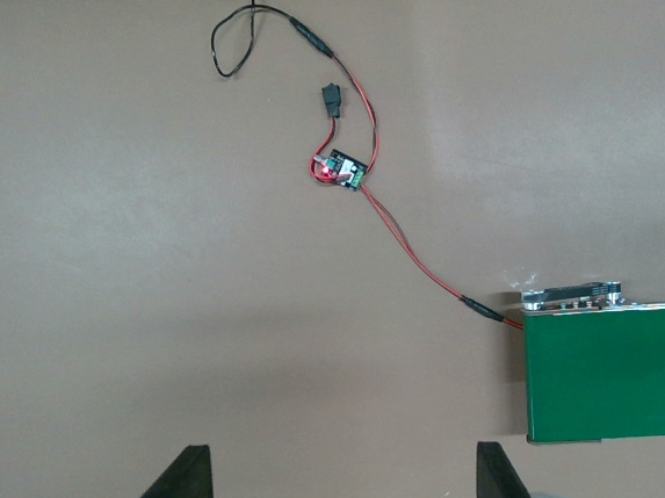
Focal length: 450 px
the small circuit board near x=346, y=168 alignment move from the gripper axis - Left by 0.026m, up by 0.169m.
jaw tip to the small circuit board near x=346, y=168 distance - 0.441m.
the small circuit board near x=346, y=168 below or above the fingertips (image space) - Above.
